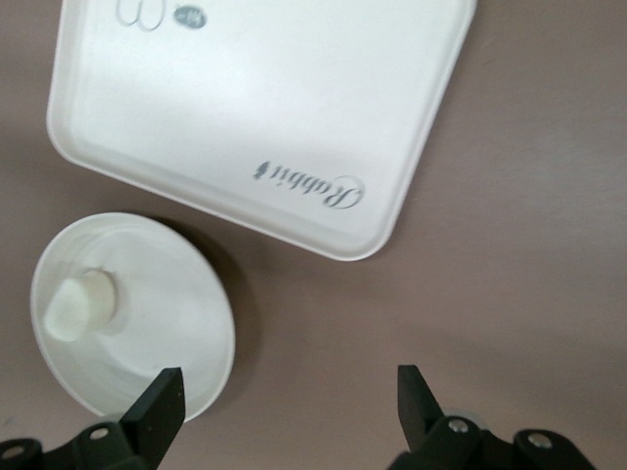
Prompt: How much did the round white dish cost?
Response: I can't tell what the dish cost from a photo.

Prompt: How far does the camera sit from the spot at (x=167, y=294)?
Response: Approximately 33.7 cm.

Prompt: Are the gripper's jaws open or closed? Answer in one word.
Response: Open

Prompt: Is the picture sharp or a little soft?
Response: The picture is a little soft, with slightly blurry edges.

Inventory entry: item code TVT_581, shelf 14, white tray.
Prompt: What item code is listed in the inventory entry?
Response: The item code listed is TVT_581.

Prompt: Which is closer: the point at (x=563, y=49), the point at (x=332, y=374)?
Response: Looks like the point at (x=563, y=49).

